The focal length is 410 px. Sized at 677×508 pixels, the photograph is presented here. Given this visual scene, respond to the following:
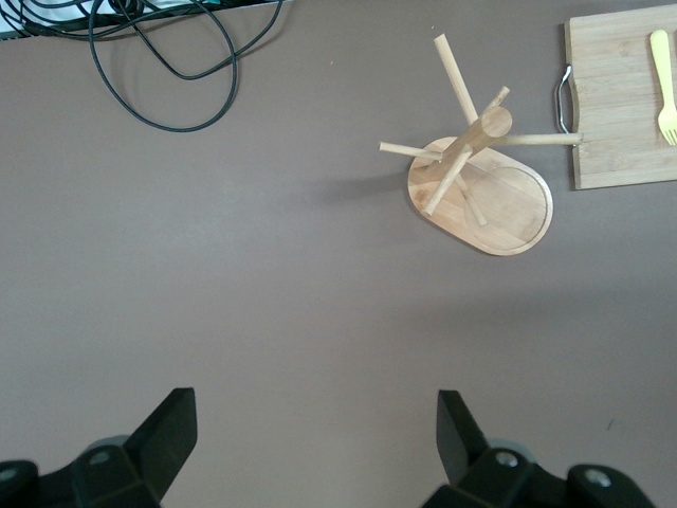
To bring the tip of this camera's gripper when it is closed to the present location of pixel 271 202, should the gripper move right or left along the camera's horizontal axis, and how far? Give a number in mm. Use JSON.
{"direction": "left", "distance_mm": 96}

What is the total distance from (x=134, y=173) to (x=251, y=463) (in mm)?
489

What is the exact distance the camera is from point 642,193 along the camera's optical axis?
595mm

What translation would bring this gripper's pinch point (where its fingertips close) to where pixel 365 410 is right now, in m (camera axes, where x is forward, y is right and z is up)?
(0.469, 0.047, -0.172)

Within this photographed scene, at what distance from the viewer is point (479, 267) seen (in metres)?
0.613

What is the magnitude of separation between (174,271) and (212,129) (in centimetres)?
22.5

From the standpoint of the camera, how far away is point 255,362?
0.637 meters

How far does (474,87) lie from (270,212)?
0.353 m

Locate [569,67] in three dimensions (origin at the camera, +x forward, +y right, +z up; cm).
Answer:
(57.6, 32.3, 27.1)

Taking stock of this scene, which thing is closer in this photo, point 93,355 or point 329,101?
point 329,101

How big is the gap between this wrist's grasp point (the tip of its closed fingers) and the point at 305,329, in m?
0.470

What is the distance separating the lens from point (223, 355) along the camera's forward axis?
63.8 centimetres

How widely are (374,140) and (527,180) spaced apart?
229 mm

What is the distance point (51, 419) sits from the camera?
0.656 meters

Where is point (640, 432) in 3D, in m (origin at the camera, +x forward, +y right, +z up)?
(0.616, 0.452, -0.263)

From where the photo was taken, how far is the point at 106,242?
636mm

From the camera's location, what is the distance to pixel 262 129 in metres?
0.616

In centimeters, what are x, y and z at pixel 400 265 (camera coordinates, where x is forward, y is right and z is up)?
(61.8, 8.8, -1.0)

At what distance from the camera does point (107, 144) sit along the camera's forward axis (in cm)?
62.8

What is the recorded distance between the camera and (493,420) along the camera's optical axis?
62.5 cm

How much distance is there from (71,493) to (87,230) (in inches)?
25.24

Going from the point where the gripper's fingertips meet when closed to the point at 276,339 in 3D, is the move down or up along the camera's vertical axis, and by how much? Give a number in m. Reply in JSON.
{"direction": "down", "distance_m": 0.062}

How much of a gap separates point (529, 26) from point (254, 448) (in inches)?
29.84
